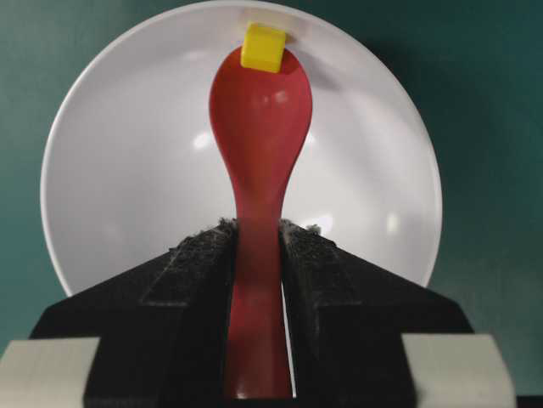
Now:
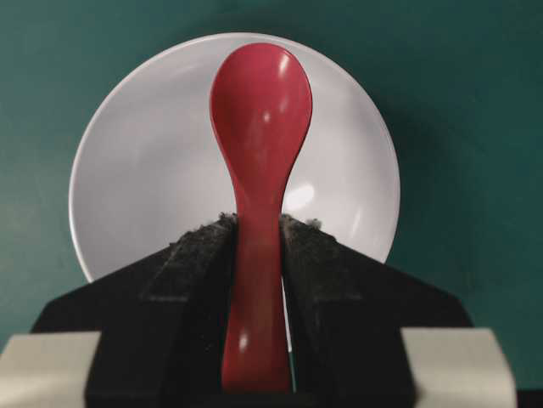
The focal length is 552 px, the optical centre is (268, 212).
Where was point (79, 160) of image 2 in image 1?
[52, 166]
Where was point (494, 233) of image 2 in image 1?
[537, 233]
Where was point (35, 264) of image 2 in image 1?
[22, 228]
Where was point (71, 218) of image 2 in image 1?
[50, 237]
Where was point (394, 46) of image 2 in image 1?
out of view
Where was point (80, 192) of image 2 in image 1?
[57, 204]
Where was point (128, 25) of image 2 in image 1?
out of view
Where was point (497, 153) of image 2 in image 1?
out of view
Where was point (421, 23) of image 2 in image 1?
out of view
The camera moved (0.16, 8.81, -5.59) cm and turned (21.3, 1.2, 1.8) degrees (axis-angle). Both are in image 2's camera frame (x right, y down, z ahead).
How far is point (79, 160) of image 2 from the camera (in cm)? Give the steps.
Same point in image 1: (52, 166)
Lens distortion: small
Corrected for the turn = (52, 166) rotated by (-21.3, -1.2, -1.8) degrees = (31, 384)
Shift in y = 384 - 160 = 224 px
Pixels from centre = 384 - 212 = 172 px
Depth = (focal length * move down - pixels from centre * move ahead) / shift = (552 * 8.81 - 172 * (-5.59)) / 224 = (4863.12 - (-961.48)) / 224 = 5824.6 / 224 = 26.0 cm
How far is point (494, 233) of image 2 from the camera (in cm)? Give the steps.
Same point in image 1: (537, 233)
Lens distortion: small
Corrected for the turn = (537, 233) rotated by (-21.3, -1.2, -1.8) degrees = (549, 441)
Shift in y = 441 - 233 = 208 px
Pixels from centre = 441 - 212 = 229 px
Depth = (focal length * move down - pixels from centre * move ahead) / shift = (552 * 8.81 - 229 * (-5.59)) / 208 = (4863.12 - (-1280.11)) / 208 = 6143.23 / 208 = 29.5 cm
